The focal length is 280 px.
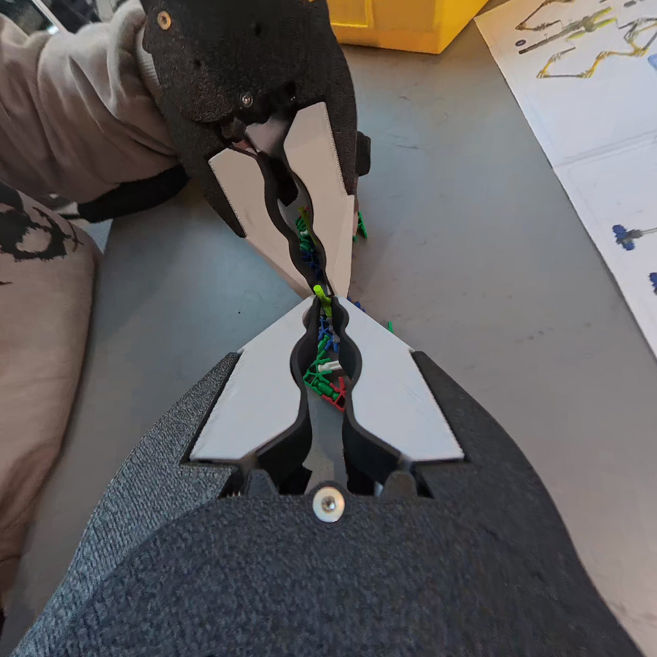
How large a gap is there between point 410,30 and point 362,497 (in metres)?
0.34

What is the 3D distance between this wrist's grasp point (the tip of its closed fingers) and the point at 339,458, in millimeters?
87

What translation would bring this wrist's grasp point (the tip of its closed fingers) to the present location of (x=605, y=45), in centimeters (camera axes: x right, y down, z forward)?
(18.8, -17.8, 3.4)

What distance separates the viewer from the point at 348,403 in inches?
3.00

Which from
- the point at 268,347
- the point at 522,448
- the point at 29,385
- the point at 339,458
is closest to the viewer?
the point at 268,347

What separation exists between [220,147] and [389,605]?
0.575 feet

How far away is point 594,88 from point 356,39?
0.21m

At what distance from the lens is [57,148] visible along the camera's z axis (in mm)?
262

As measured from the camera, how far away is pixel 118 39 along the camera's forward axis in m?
0.18

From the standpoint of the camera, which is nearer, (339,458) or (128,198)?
(339,458)

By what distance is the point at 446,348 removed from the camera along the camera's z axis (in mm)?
155

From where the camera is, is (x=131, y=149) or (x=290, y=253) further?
(x=131, y=149)

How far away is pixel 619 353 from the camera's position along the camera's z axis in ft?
0.42

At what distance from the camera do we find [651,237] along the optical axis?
0.14 meters

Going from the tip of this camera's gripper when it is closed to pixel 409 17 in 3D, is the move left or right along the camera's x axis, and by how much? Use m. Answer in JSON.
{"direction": "right", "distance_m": 0.064}

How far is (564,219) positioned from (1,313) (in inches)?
15.90

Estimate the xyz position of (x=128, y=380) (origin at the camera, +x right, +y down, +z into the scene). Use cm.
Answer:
(-16.7, 4.4, 23.0)

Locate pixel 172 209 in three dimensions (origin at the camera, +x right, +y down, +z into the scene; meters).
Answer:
(-0.168, -0.128, 0.297)

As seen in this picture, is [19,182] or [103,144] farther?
[19,182]

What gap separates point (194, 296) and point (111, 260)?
14.6 cm

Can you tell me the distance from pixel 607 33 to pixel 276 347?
12.24 inches

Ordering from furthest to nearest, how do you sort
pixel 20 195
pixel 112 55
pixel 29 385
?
pixel 20 195 → pixel 29 385 → pixel 112 55

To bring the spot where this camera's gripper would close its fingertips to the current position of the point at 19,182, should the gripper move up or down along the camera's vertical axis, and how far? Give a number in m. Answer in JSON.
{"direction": "up", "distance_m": 0.133}

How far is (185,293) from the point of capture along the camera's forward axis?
244 millimetres

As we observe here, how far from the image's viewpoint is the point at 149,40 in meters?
0.12

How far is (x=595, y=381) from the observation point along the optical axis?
12.7cm

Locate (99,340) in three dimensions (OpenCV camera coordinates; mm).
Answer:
(-218, 12, 262)
